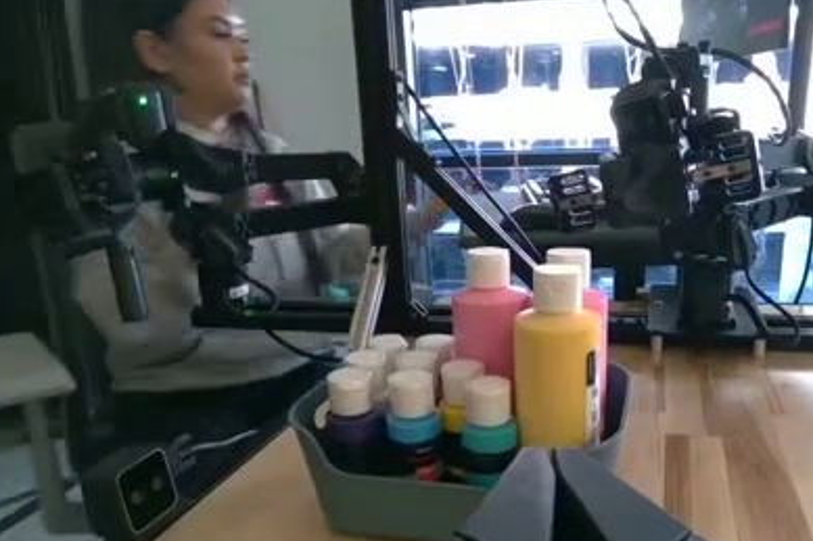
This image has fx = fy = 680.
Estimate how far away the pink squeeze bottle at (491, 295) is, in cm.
42.7
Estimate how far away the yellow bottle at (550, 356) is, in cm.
37.9
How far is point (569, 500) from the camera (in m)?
0.086
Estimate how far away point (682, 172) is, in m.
0.560
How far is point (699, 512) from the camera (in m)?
0.413
